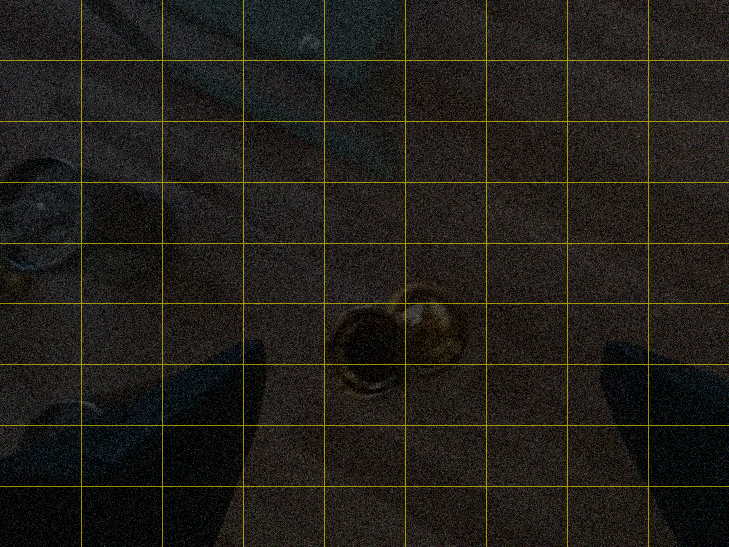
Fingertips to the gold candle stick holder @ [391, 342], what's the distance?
6.8 centimetres
